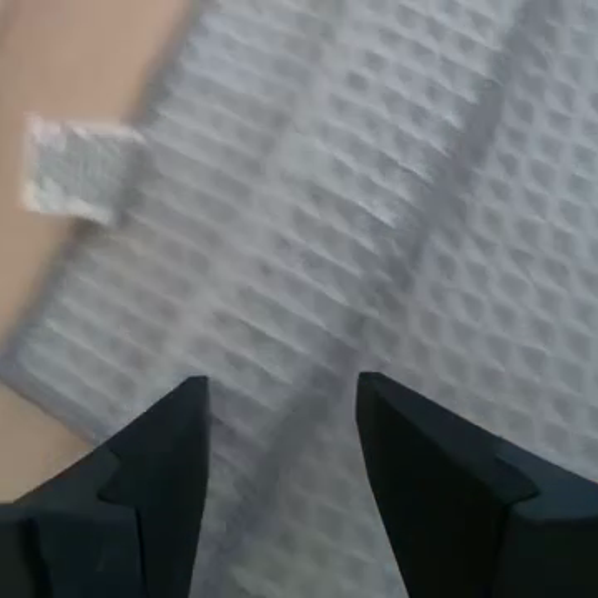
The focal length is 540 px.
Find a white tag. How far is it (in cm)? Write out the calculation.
Pixel: (77, 166)
Edge pixels: (74, 216), (86, 122)
Span in pixels = √((86 − 74)² + (216 − 122)²) = 95 px
Real span ≈ 2.6 cm
Depth = focal length × real span ÷ span in pixels = 540 × 2.6 ÷ 95 = 14.8 cm
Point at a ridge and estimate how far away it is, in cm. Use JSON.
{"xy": [279, 449], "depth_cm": 12.0}
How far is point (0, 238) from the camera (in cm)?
13.9
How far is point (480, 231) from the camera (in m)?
0.12
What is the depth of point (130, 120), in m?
0.14
